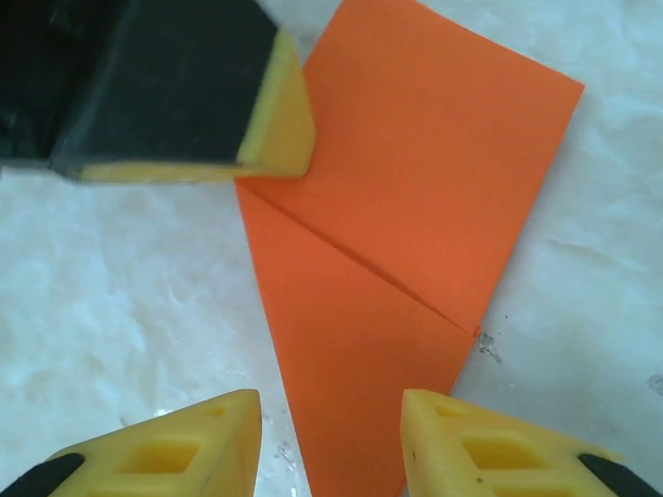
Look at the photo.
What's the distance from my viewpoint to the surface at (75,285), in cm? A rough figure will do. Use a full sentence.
The range from the camera to the surface at (75,285) is 20cm.
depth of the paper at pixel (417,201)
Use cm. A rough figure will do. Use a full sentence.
The range from the camera to the paper at pixel (417,201) is 15cm.
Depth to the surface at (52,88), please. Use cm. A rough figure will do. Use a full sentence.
The surface at (52,88) appears at a camera distance of 8cm.
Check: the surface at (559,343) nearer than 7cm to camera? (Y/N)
N
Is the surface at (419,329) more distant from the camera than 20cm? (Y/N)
N
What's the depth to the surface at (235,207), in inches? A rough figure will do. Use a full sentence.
The surface at (235,207) sits 8in from the camera.
